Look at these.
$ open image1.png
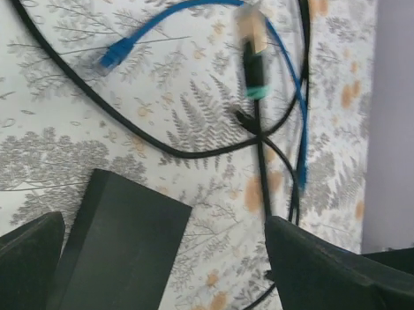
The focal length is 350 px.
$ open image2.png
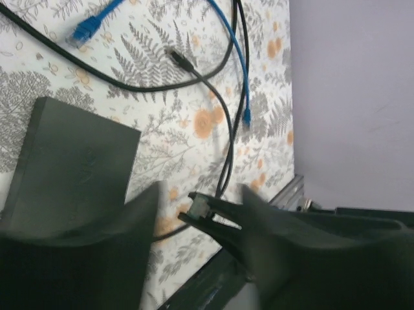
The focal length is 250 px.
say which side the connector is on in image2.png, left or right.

Left

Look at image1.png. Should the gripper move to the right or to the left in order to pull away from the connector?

Right

